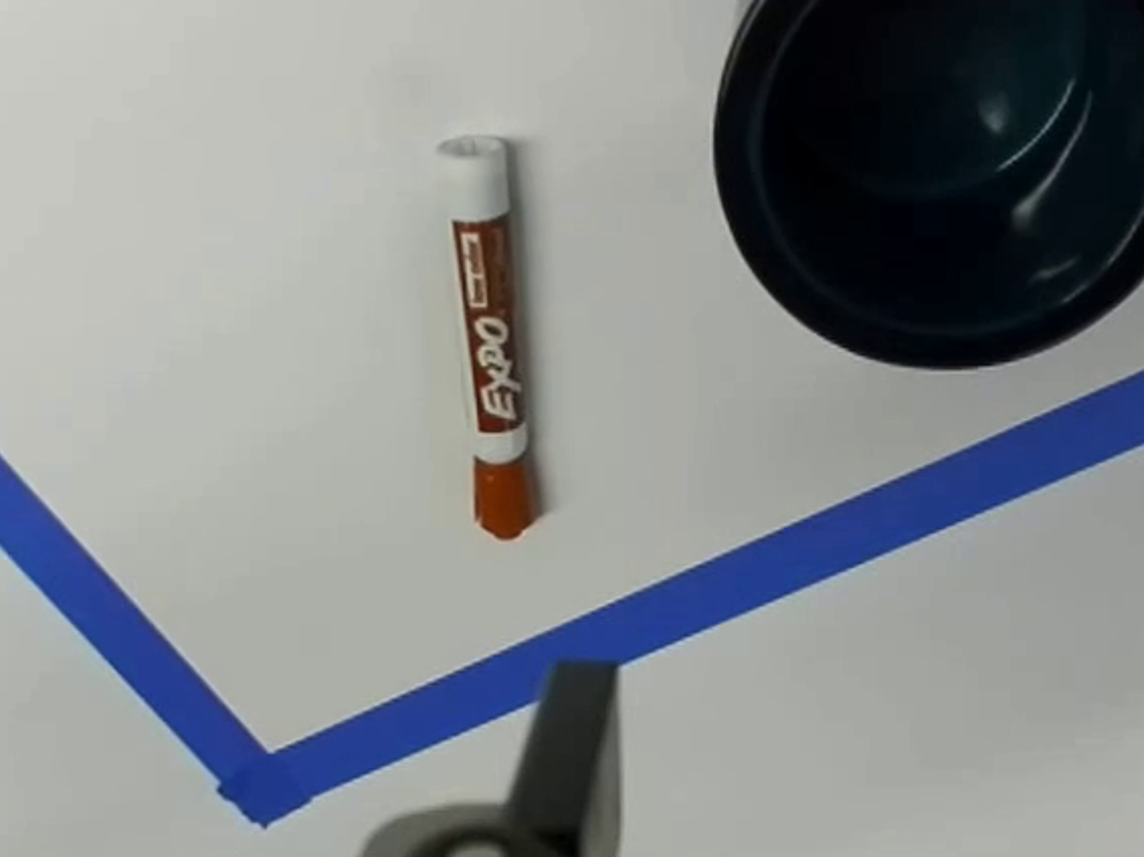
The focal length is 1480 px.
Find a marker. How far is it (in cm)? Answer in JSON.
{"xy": [492, 340], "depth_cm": 41.3}
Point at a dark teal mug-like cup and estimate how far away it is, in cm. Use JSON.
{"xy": [963, 118], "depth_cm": 37.8}
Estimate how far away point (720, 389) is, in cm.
44.0
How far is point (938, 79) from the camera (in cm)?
37.2
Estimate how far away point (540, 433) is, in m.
0.45
